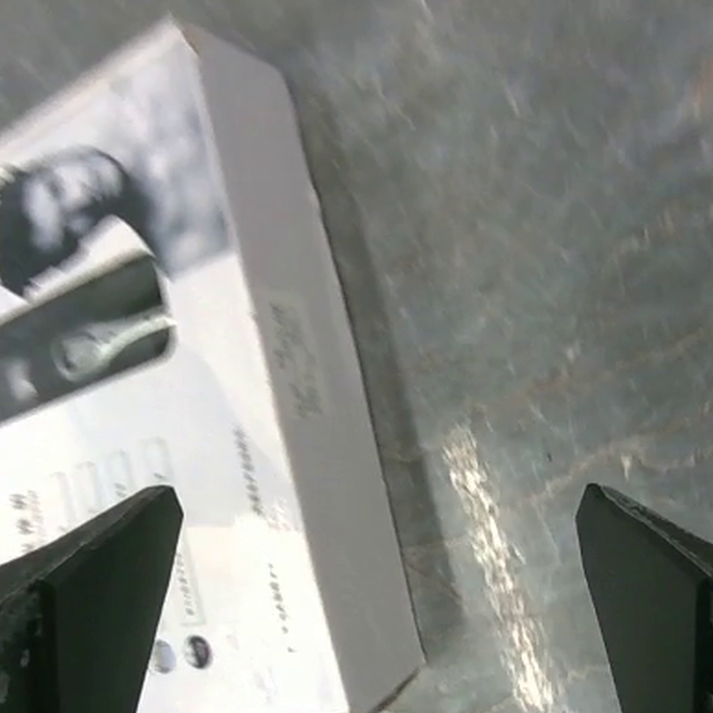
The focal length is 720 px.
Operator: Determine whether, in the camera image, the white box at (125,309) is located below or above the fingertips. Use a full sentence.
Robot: The white box at (125,309) appears above the fingertips in the camera image.
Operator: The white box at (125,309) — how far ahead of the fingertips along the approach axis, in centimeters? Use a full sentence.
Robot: The gripper's remaining advance to be level with the white box at (125,309) is 14 centimeters.
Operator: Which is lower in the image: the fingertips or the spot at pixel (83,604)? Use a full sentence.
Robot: The spot at pixel (83,604) is lower in the image.
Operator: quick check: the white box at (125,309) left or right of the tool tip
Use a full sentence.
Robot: From the hand's current position, the white box at (125,309) is to the left.
